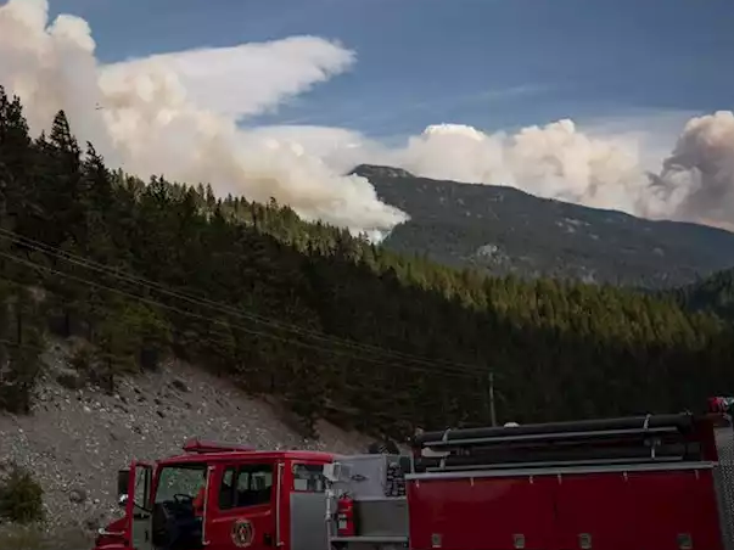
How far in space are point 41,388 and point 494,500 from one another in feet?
156

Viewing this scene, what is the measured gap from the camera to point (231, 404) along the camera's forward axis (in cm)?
7110

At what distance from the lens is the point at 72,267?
214 ft

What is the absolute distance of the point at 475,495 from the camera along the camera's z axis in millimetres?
11749

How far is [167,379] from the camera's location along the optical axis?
68.2 m

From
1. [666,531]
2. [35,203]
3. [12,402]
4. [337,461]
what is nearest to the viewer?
[666,531]

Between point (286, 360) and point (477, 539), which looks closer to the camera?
point (477, 539)

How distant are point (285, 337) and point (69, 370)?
72.1ft

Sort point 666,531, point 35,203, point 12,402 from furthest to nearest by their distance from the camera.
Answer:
1. point 35,203
2. point 12,402
3. point 666,531

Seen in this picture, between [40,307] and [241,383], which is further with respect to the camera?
[241,383]

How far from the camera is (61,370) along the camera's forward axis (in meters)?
58.6

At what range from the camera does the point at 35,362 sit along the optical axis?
2075 inches

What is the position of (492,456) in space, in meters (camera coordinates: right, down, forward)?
(1.42, 2.10, 12.00)

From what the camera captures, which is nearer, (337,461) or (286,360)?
(337,461)

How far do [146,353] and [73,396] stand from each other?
1201 centimetres

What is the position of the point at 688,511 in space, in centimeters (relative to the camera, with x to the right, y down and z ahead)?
(319, 237, 1066)

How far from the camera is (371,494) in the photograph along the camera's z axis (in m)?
13.0

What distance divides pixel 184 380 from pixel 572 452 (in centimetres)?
6084

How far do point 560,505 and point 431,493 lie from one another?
154cm

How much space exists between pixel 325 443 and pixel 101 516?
32.9 meters

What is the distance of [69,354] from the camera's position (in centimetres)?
6084

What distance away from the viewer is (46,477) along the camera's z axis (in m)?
46.9

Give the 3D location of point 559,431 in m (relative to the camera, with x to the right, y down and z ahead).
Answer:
(2.11, 1.74, 11.62)
